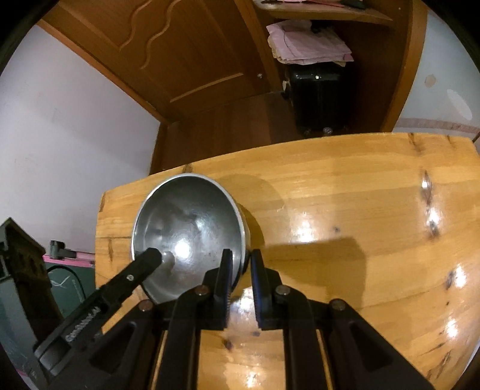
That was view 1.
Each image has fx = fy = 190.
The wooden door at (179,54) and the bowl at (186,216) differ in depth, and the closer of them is the bowl.
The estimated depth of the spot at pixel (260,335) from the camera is 142 mm.
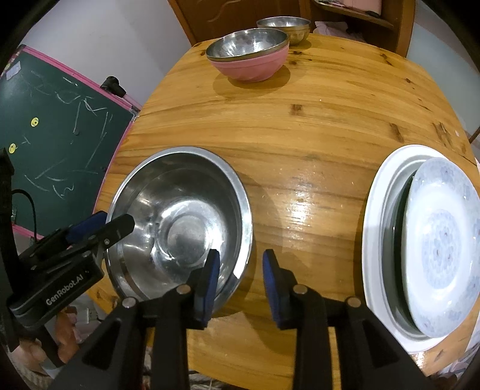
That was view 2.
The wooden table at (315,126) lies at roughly 185 mm from the camera.
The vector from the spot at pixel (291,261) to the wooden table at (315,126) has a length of 150 mm.
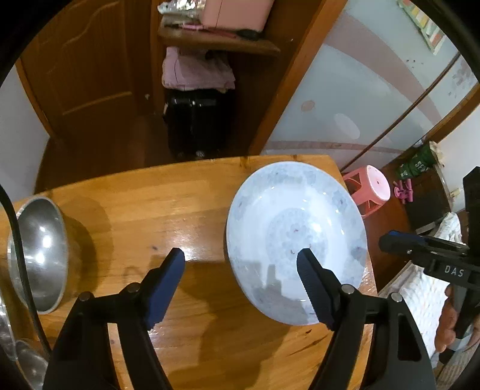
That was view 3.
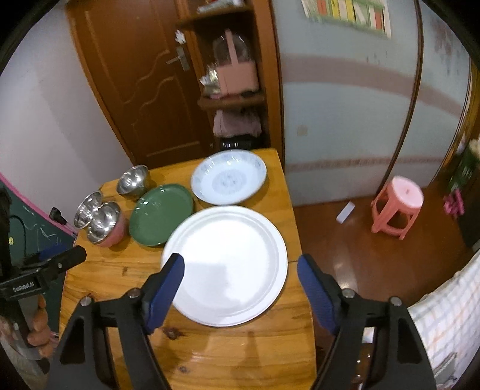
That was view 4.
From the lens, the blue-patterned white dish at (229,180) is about 438 mm away.
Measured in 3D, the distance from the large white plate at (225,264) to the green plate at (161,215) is 204 mm.
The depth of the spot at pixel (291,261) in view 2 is 150 mm.
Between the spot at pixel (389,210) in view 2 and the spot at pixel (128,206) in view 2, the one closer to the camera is the spot at pixel (389,210) in view 2.
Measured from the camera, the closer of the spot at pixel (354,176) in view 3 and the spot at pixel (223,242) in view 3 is the spot at pixel (223,242) in view 3.
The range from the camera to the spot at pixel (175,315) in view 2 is 62 mm.
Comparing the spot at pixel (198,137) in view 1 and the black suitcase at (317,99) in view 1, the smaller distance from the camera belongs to the black suitcase at (317,99) in view 1.
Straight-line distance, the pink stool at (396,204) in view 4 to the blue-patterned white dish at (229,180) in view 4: 941 mm.
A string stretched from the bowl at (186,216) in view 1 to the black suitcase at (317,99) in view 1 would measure 715 mm.
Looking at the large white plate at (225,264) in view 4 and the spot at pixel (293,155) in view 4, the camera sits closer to the large white plate at (225,264) in view 4.
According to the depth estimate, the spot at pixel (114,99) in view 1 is 790 mm from the camera.
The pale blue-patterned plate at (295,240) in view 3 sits 198 mm from the camera.
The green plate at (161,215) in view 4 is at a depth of 410 mm.
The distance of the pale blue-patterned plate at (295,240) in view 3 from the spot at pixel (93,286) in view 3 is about 229 mm.
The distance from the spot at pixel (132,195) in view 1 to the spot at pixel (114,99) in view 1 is 1045 mm.
